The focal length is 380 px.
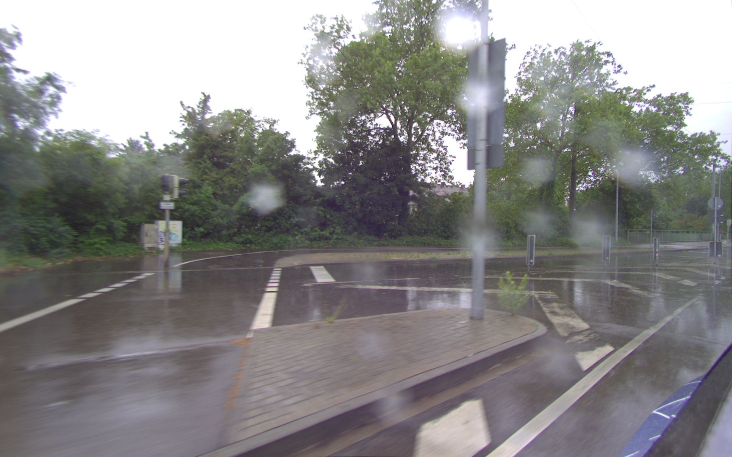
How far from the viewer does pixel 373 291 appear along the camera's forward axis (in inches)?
921

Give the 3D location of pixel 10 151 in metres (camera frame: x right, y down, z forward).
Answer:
(-11.01, -2.20, 11.87)

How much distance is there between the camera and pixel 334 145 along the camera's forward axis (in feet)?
72.3

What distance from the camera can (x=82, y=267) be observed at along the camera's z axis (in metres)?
14.9

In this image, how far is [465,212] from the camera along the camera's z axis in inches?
1021

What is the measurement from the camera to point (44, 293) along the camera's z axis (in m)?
13.0

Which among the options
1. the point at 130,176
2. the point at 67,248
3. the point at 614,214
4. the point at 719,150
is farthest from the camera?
the point at 614,214

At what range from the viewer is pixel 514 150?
99.8 ft

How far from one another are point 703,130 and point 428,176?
76.6 feet

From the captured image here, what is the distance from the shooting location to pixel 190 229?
63.5ft

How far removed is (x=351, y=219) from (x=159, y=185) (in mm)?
10468

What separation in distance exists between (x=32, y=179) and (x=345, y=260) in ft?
40.2

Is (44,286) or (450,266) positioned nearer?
(44,286)

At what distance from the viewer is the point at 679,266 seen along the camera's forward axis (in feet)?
51.0

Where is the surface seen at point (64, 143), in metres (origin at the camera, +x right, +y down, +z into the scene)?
(-12.77, -3.34, 16.28)

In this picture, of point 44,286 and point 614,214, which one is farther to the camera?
point 614,214

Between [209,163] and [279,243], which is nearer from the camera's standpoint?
[279,243]

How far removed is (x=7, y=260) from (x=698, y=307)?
1754 cm

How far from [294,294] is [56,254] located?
1150cm

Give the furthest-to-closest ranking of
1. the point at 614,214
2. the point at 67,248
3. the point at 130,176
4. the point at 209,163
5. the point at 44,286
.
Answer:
the point at 614,214, the point at 209,163, the point at 130,176, the point at 67,248, the point at 44,286

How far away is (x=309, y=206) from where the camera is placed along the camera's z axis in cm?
2393

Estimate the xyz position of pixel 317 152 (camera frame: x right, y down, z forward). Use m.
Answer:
(-2.77, -4.41, 24.09)

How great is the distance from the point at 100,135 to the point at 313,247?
11141 millimetres
